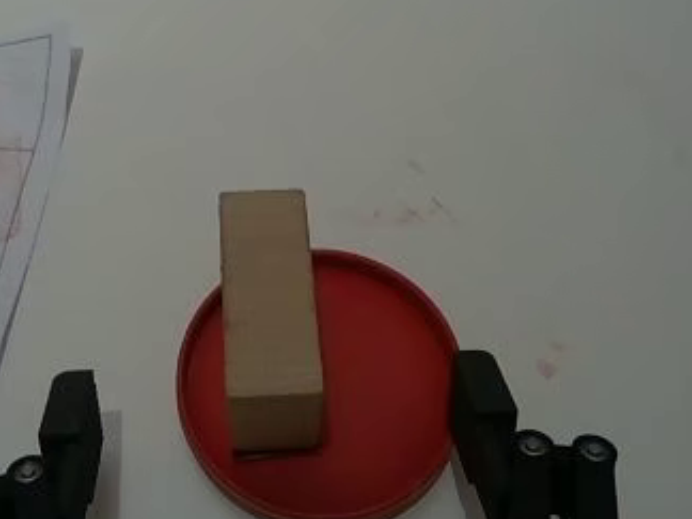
1. longest dimension the wooden stamp
Roughly is fine.
Maybe 6 centimeters.
2. Find the true width of the wooden stamp. Roughly is fine.
About 2 centimeters.
